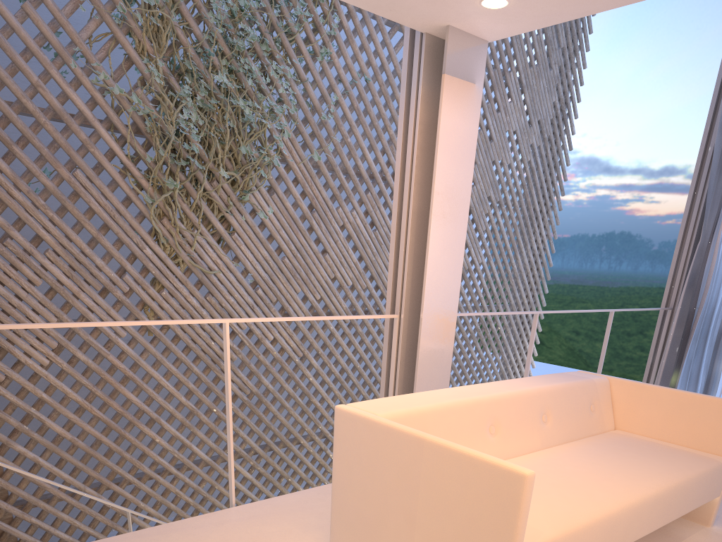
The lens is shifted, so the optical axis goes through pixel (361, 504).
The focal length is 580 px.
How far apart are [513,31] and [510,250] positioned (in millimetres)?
3438

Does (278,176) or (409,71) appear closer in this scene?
(409,71)

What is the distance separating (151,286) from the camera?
104 inches

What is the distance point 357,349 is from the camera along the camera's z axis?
374 centimetres

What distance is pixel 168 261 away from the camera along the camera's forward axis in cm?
267

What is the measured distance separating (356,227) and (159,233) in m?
1.27

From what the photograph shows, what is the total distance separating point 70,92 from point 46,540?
6.05 ft

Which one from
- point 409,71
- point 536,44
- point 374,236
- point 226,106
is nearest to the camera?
point 409,71

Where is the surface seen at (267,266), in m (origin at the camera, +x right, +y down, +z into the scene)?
(-0.49, -1.25, 3.05)

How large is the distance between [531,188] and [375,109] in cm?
141

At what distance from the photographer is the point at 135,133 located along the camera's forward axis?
2499mm

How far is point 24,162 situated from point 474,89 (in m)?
1.69

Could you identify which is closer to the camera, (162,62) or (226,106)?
(162,62)

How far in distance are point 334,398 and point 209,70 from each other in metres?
1.82

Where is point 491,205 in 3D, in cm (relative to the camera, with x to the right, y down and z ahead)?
(98, -226, 439)

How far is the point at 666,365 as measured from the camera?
282cm

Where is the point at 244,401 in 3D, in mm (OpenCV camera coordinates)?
(-649, -570, 3226)

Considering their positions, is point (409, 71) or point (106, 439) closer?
point (409, 71)

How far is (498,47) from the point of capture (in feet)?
12.6

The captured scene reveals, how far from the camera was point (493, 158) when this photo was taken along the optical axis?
4126mm

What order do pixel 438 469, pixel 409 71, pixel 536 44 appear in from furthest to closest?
pixel 536 44
pixel 409 71
pixel 438 469

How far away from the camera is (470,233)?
13.8 ft

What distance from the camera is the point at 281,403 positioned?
11.2 ft
